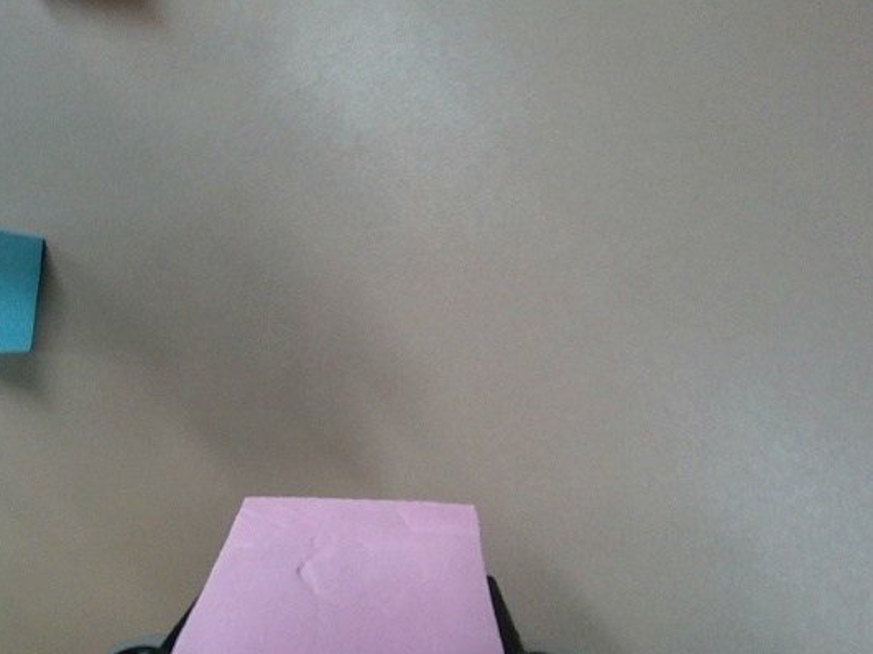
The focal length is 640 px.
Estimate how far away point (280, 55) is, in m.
0.292
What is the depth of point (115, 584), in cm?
33.3
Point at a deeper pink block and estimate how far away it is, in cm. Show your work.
Location: (341, 648)
Opposite edges: (181, 635), (497, 635)
Size in pixels = 497 − 181 = 316 px
Physical size ≈ 6.2 cm
Distance from the camera = focal length × physical size ÷ size in pixels = 640 × 6.2 ÷ 316 = 12.6 cm
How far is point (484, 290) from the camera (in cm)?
28.3
